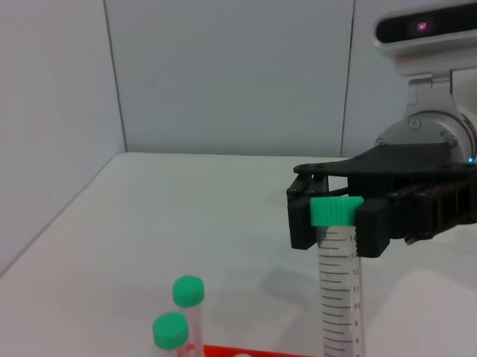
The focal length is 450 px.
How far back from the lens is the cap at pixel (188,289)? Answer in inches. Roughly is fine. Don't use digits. Twelve inches.
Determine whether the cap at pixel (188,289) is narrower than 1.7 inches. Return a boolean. True
